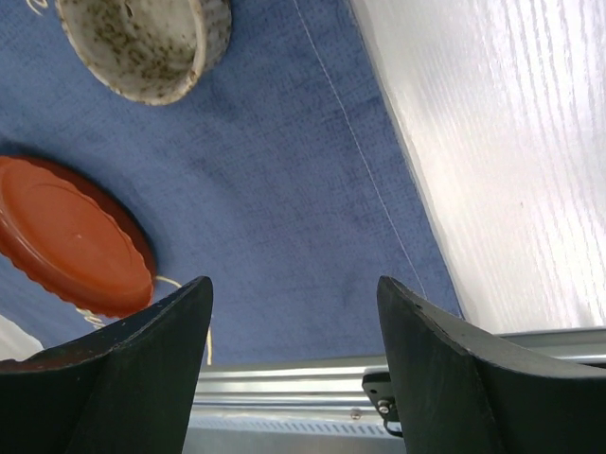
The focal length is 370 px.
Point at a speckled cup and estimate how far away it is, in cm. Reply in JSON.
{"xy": [148, 49], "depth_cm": 20.1}
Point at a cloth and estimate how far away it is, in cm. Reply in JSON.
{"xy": [268, 184], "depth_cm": 23.8}
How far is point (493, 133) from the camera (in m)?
0.186
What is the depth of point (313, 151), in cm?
21.4
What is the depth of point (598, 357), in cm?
25.7
